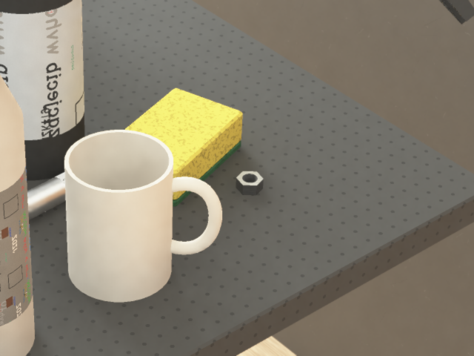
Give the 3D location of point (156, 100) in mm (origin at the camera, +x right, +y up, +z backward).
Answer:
(-71, 69, -1311)

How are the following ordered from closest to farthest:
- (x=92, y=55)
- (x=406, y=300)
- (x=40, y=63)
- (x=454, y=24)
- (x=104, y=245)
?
(x=104, y=245) → (x=40, y=63) → (x=92, y=55) → (x=454, y=24) → (x=406, y=300)

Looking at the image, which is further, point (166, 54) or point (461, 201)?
point (166, 54)

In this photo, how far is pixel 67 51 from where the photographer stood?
1.154 m

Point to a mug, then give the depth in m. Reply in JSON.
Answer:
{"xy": [128, 222], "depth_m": 1.046}

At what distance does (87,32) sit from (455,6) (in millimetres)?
413

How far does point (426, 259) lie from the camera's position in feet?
6.201

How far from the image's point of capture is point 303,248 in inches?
45.20

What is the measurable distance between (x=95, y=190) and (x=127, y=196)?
2.2cm

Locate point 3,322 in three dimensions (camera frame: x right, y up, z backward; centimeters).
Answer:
(-15.8, -9.8, -100.2)

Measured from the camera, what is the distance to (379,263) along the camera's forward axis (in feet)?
3.810

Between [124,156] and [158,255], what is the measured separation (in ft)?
0.265

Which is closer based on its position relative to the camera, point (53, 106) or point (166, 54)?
point (53, 106)

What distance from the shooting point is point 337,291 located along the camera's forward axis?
113.9cm

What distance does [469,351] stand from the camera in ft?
6.208

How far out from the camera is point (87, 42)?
138.7 cm

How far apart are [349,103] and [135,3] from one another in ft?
0.855

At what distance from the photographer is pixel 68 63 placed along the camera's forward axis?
1161mm
